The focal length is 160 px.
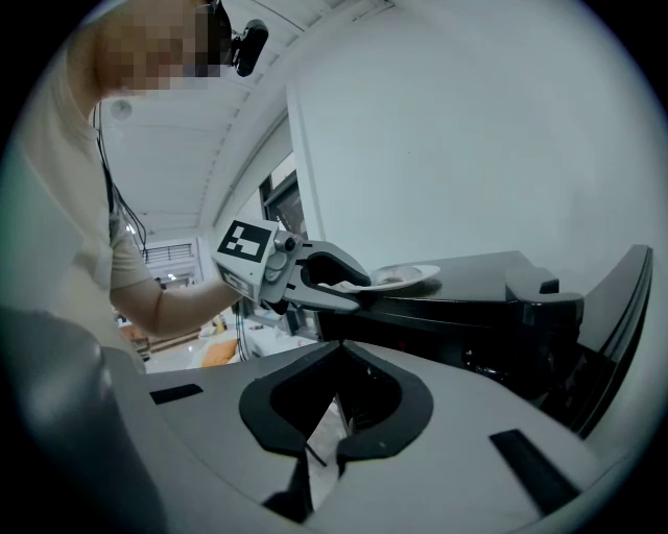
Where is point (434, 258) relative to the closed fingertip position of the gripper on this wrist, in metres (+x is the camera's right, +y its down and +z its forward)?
(0.313, -0.079, 0.374)

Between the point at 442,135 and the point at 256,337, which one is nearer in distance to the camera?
the point at 442,135

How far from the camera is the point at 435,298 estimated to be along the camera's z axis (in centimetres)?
12.5

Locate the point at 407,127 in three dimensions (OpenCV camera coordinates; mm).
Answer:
(236, -500, 438)

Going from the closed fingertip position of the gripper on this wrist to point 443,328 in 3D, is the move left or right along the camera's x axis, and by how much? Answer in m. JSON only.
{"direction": "right", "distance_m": 0.093}

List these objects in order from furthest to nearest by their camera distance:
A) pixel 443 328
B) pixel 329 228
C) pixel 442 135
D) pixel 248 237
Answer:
pixel 329 228 > pixel 442 135 > pixel 248 237 > pixel 443 328

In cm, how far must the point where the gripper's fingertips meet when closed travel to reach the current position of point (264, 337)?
205.5

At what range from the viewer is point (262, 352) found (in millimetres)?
1558

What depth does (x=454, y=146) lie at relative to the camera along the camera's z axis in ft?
1.19

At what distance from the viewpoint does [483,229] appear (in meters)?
0.37

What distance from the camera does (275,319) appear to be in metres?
2.03

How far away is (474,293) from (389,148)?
0.61 m

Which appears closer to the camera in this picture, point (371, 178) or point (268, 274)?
point (268, 274)

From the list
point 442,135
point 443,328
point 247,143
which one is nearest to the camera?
point 443,328

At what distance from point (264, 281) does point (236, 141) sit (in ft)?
7.18

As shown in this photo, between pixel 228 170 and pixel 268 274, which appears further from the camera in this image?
pixel 228 170

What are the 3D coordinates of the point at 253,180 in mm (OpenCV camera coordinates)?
(-1028, -985, 1559)

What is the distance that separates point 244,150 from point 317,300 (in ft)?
7.18

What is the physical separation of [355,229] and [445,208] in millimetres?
349

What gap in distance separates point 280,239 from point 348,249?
51.6cm

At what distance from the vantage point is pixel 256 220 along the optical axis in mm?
187

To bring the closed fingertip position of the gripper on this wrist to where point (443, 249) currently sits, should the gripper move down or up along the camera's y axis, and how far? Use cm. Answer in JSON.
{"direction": "up", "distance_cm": 10.6}

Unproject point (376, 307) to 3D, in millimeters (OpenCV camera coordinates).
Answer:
(40, 48, 178)

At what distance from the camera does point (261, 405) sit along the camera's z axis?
0.04 meters

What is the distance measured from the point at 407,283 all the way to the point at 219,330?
8.527 feet

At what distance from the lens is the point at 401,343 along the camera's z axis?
403mm

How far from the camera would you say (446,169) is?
40.2cm
